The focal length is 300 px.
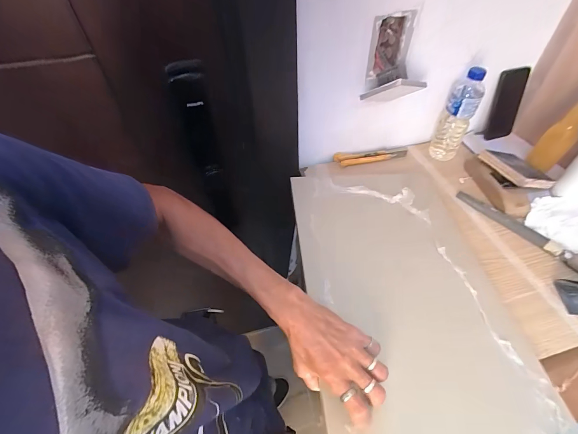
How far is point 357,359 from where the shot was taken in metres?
0.360

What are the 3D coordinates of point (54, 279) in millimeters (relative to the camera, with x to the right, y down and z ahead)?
(-144, 38, 185)

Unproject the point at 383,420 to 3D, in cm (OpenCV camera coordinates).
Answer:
(11.9, 25.5, 37.8)

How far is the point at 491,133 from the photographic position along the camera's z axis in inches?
33.14

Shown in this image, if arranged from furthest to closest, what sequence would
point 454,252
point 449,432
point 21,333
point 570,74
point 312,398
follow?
point 312,398 > point 570,74 > point 454,252 > point 449,432 > point 21,333

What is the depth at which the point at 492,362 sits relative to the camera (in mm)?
415

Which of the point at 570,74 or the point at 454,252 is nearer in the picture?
the point at 454,252

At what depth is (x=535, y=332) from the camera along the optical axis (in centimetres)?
46.3

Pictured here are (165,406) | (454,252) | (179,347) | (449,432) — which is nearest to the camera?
(165,406)

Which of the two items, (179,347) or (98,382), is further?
(179,347)

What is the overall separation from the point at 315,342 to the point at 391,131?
0.628 m

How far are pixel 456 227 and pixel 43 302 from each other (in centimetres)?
64.8

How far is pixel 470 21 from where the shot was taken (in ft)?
2.189

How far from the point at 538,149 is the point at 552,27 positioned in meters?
0.290

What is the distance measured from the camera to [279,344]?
143.3cm

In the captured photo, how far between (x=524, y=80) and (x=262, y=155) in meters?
0.704

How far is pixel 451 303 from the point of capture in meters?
0.468

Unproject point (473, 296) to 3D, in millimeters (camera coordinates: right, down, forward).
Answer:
(298, 127, 480)

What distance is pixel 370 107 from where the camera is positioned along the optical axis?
702 millimetres

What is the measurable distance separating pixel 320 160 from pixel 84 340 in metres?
0.723

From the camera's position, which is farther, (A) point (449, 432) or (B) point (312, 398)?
(B) point (312, 398)

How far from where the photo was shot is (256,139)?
745 millimetres

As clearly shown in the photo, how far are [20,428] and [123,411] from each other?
0.192ft
